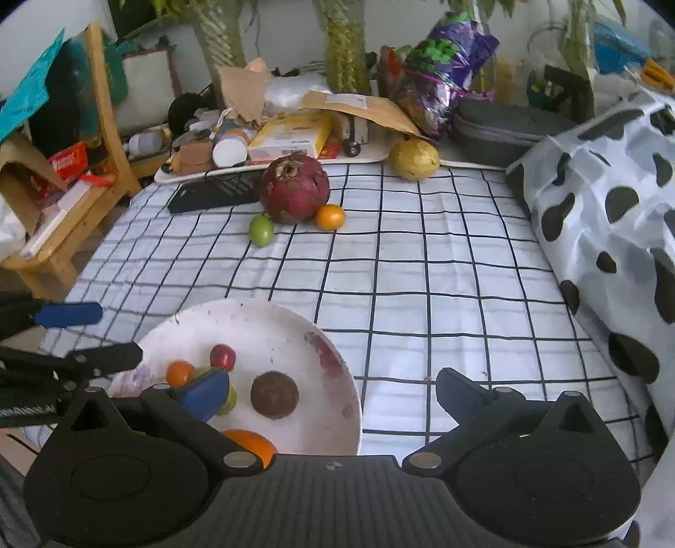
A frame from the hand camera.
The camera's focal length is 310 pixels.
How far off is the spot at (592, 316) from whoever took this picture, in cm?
21.6cm.
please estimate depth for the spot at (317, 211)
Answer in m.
0.325m.
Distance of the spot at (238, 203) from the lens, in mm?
391mm.
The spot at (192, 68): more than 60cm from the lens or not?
Yes.
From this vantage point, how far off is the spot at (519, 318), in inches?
9.3in.
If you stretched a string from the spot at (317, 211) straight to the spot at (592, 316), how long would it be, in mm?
296mm.
